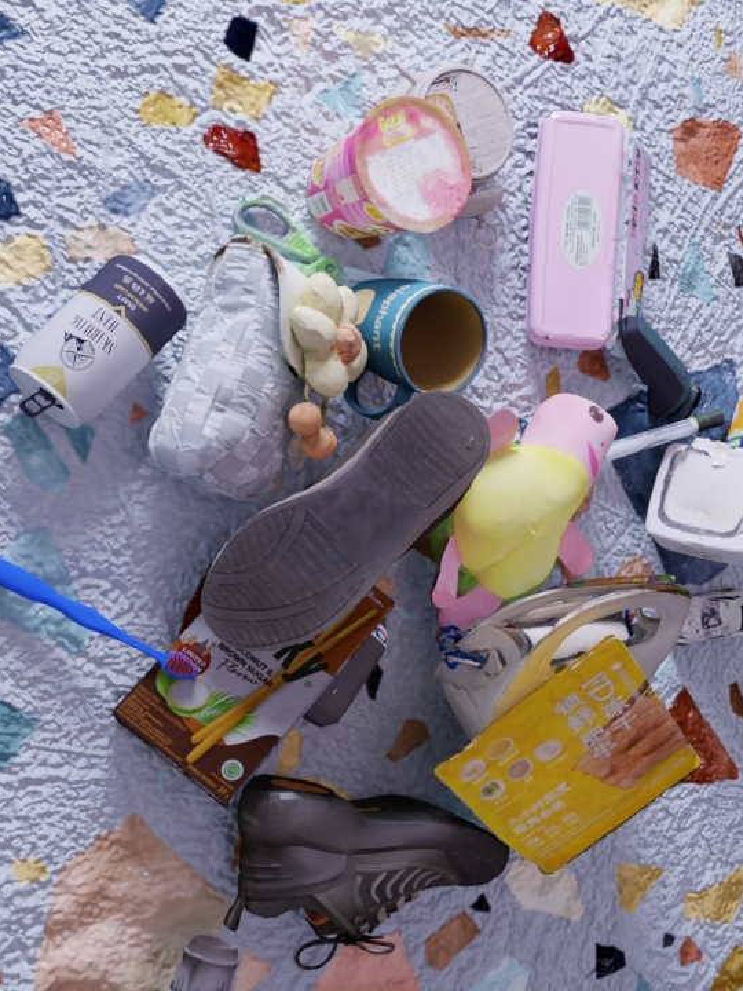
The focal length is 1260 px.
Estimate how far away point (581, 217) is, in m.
1.062
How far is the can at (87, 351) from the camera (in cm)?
84.5
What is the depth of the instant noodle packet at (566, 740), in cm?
96.3
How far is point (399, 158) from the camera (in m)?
0.896
